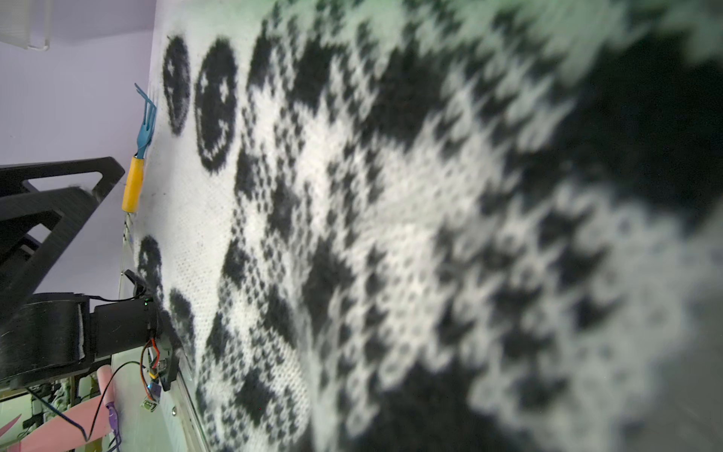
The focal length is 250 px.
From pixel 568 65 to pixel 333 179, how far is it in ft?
0.31

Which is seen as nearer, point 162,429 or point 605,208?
point 605,208

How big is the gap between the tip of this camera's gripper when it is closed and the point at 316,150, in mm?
101

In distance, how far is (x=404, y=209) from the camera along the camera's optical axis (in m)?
0.10

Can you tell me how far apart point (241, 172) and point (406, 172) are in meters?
0.15

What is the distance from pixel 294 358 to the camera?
0.526 feet

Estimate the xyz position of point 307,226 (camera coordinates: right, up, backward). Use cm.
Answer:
(-2.9, -0.2, -14.7)

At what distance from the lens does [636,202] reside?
0.06 metres

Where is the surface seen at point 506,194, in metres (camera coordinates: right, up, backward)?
(0.047, 0.008, -0.080)

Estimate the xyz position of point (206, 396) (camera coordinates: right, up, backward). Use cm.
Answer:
(-14.7, -15.7, -24.6)

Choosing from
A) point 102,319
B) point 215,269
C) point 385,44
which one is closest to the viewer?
point 385,44

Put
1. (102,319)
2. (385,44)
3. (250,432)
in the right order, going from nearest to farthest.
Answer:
1. (385,44)
2. (250,432)
3. (102,319)

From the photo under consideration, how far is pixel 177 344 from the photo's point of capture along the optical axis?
12.36 inches

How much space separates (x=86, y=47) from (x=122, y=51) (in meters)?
0.05

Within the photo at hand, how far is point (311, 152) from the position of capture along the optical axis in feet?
0.46

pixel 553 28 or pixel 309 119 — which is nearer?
pixel 553 28

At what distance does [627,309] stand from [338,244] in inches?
4.06

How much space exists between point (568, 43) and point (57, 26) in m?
0.68

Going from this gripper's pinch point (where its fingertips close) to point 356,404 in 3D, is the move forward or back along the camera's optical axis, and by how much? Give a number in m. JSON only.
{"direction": "back", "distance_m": 0.025}

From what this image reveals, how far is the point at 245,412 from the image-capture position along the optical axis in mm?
195

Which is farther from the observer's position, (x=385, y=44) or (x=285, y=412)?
(x=285, y=412)

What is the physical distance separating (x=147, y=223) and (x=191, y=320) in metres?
0.25

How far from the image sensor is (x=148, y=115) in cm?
43.9

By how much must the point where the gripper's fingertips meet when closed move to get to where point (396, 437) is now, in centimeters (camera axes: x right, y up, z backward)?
(1.7, -4.0, -1.9)

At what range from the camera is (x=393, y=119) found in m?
0.10

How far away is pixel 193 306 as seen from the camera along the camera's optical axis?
275mm

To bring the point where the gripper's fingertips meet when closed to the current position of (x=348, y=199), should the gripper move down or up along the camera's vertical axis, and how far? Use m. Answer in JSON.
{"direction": "up", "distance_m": 0.061}
